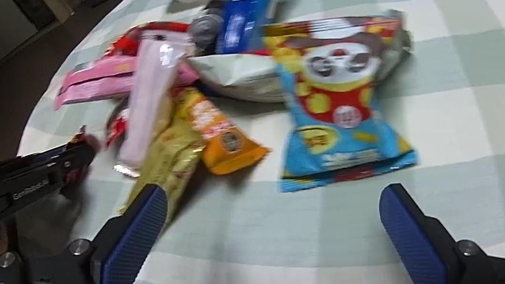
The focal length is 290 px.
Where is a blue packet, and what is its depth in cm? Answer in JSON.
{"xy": [250, 5], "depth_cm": 22.1}
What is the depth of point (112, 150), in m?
0.222
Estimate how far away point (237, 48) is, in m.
0.209
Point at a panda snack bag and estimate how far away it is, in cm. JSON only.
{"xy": [327, 61], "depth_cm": 13.5}
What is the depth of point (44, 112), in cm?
30.3
